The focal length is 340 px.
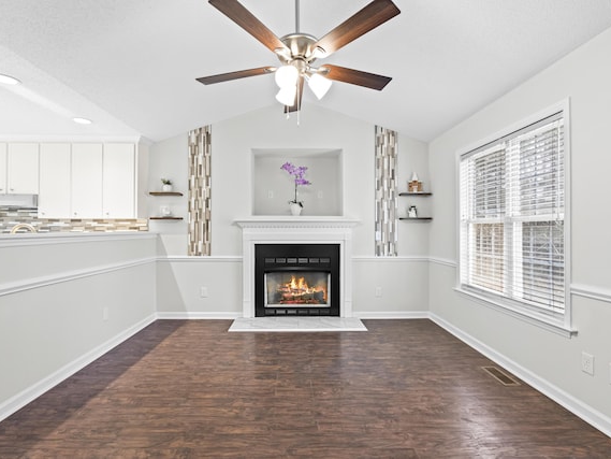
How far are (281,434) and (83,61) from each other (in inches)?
121

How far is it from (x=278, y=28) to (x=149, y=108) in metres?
1.71

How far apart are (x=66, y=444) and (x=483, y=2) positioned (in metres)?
3.55

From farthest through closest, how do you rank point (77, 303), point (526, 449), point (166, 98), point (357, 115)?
point (357, 115) → point (166, 98) → point (77, 303) → point (526, 449)

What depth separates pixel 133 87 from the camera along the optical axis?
10.5 feet

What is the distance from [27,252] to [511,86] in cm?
400

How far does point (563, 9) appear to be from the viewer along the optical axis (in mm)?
2008

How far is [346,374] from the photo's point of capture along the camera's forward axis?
2.88 meters

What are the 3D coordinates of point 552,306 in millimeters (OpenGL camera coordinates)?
(1809, -567, -2560)

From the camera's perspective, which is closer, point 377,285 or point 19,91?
point 19,91

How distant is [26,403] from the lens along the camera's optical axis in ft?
7.63

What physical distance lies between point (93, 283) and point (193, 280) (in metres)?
1.52

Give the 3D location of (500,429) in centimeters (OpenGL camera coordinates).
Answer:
(119, -122, -212)

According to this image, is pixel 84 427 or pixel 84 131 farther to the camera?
pixel 84 131

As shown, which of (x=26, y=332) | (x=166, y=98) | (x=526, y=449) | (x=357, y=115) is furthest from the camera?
(x=357, y=115)

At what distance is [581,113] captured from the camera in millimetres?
2278

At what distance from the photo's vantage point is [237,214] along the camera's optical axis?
467cm

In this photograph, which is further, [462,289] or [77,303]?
[462,289]

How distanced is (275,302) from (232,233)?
111cm

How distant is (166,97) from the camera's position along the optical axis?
140 inches

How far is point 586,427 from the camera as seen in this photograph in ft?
7.03

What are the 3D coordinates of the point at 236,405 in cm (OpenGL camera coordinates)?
(-47, -121, -235)

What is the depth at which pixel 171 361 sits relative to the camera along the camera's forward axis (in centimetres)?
312
